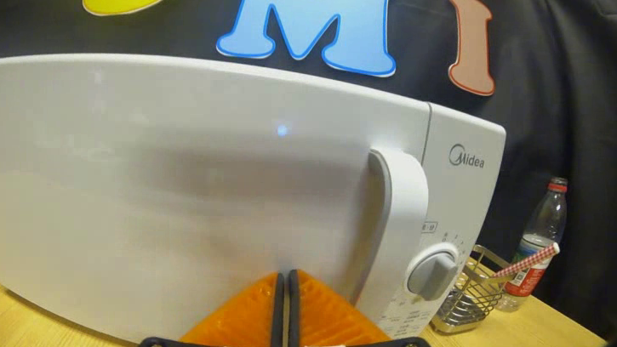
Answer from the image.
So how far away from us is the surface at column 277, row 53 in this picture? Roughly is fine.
Roughly 441 mm from the viewpoint.
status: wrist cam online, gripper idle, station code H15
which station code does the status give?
The station code is H15.
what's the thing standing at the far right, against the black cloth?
a plastic bottle
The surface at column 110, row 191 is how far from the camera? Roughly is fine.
About 103 mm from the camera.
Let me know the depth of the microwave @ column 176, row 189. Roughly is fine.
Depth: 109 mm.
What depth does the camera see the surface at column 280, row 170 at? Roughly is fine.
116 mm from the camera.
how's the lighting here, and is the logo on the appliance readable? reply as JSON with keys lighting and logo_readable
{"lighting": "bright enough to see clearly", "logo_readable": true}
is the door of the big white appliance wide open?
No, it's shut.
